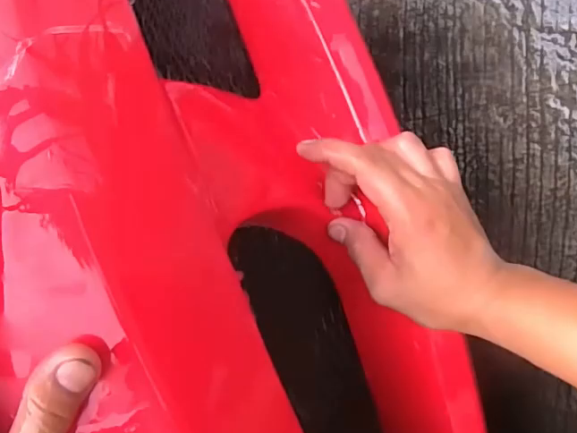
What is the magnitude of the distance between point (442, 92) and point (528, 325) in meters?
0.346

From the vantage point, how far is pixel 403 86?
612mm

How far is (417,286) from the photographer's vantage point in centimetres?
32.7

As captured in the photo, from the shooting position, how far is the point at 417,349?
1.320ft

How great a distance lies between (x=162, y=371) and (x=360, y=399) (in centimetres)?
25.0

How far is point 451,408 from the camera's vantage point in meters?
0.394

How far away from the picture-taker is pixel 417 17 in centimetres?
58.4

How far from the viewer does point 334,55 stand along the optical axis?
1.290 feet

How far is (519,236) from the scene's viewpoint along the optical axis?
555mm

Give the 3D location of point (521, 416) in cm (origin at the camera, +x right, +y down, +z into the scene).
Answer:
(27.5, 24.0, 58.8)

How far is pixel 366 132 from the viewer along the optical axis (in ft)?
1.296

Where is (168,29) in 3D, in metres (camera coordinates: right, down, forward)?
(-0.089, -0.127, 0.359)

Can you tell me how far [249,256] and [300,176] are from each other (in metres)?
0.069

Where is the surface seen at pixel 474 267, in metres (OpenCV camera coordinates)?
(0.113, 0.031, 0.321)

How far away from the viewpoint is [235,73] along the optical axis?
16.12 inches
